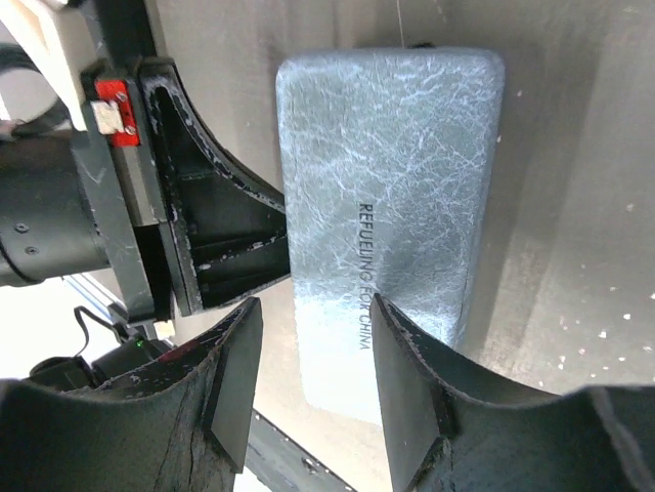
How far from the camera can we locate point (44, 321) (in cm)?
70.0

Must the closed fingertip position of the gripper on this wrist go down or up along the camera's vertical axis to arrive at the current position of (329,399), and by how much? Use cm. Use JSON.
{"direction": "down", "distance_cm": 5.2}

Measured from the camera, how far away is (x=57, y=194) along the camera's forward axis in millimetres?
136

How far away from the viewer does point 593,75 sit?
0.394ft

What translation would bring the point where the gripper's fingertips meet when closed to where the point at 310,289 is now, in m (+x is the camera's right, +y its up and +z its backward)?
(-0.003, 0.004, -0.015)

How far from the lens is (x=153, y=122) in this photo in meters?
0.133

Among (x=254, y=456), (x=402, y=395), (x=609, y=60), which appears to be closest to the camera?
(x=402, y=395)

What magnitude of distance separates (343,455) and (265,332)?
0.116 metres

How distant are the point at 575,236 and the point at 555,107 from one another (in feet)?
0.150

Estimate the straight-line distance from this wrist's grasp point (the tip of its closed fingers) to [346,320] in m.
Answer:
0.023

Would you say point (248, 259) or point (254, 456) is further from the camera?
point (254, 456)

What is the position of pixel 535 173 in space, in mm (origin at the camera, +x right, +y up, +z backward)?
(74, 27, -142)

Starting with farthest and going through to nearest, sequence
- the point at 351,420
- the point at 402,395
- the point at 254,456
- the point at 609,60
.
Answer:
the point at 254,456 → the point at 351,420 → the point at 609,60 → the point at 402,395

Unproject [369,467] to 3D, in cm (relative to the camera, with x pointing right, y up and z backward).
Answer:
(3.2, -16.4, -29.9)

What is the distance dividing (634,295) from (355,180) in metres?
0.105

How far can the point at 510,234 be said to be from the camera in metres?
0.157

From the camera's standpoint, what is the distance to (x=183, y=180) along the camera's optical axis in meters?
0.155

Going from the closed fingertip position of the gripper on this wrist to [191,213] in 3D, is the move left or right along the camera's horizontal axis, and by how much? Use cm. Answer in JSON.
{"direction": "left", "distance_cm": 5.2}

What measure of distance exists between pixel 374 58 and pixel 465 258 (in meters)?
0.070

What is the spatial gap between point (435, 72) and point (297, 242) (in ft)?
0.249

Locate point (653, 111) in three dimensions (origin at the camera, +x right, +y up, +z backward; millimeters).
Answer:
(94, 40, -115)

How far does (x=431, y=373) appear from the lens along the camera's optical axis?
81mm

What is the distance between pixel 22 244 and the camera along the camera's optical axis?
0.137 metres

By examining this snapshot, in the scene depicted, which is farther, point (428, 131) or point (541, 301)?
point (541, 301)

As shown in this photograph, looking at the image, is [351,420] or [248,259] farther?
[351,420]

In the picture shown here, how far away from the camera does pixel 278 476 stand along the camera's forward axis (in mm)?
422
